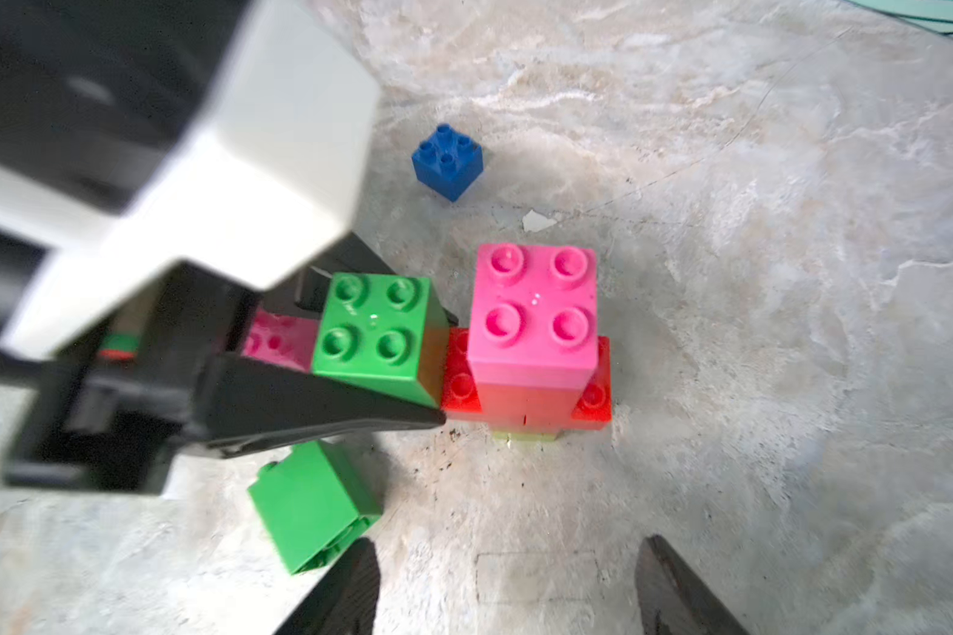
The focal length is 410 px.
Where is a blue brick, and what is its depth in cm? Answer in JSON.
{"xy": [447, 159], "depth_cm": 24.9}
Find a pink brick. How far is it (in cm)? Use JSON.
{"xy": [536, 308], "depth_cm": 10.9}
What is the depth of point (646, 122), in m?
0.289
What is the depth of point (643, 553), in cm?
9.3
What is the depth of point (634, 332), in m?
0.228
